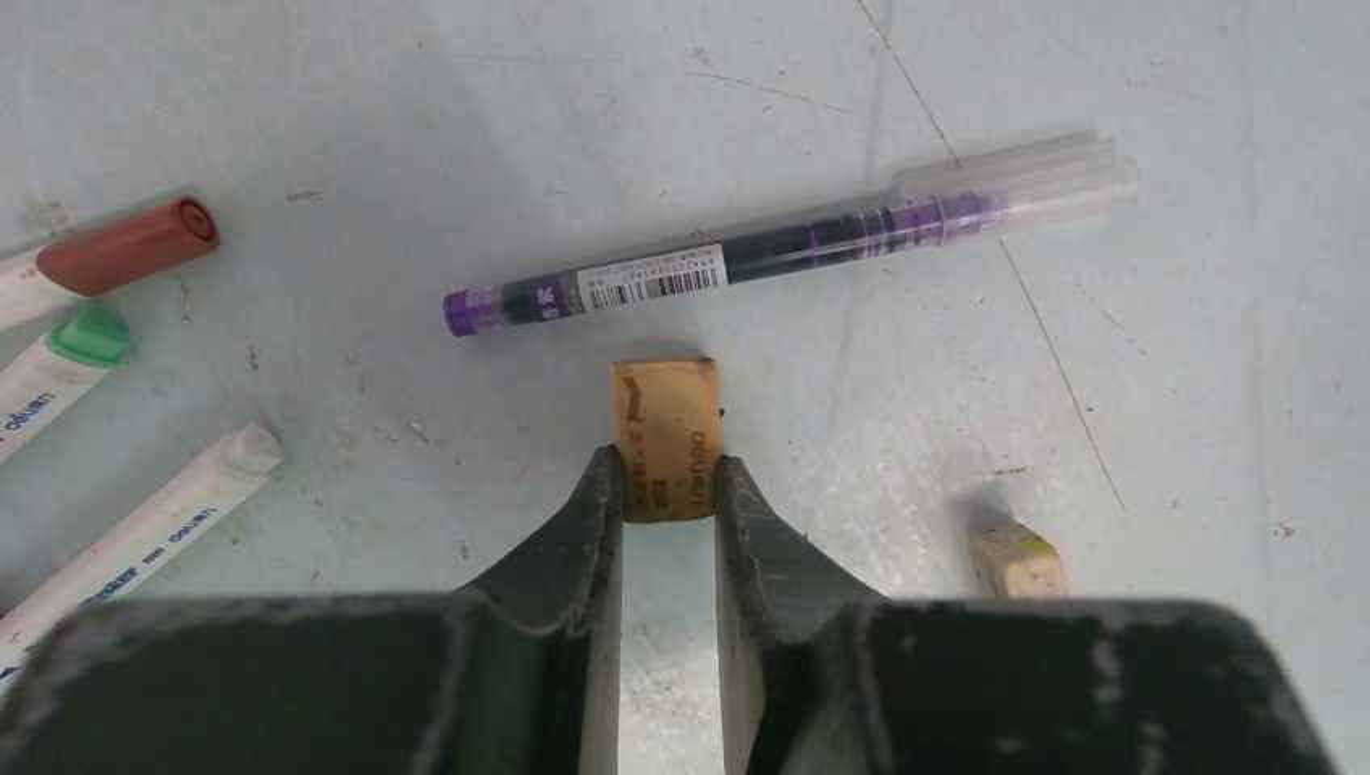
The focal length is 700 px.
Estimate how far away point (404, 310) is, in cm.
15.1
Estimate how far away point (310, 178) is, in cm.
14.8
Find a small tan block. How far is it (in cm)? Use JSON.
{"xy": [1020, 572], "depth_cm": 13.6}
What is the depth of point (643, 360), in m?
0.142
